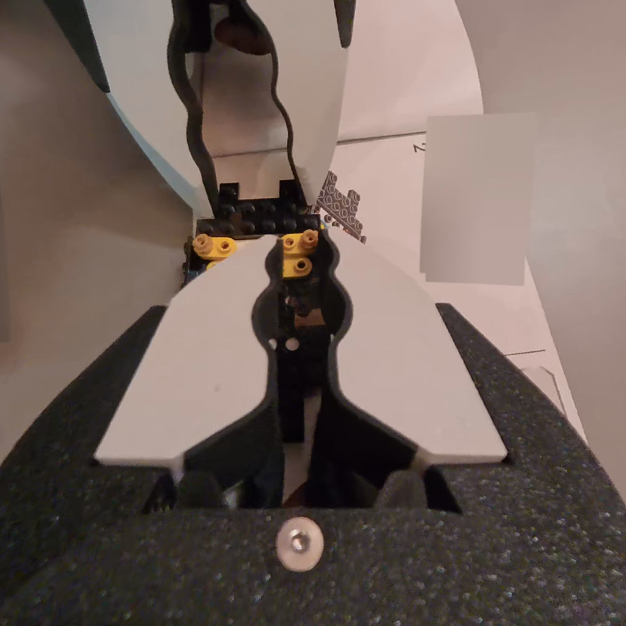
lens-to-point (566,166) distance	6.4 inches
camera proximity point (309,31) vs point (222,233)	point (309,31)
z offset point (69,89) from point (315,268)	1.4 inches
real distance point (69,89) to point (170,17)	4.2 inches
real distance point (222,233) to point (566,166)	5.7 inches
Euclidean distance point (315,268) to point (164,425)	3.5 inches
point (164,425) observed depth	2.8 inches
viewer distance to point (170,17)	4.4 inches
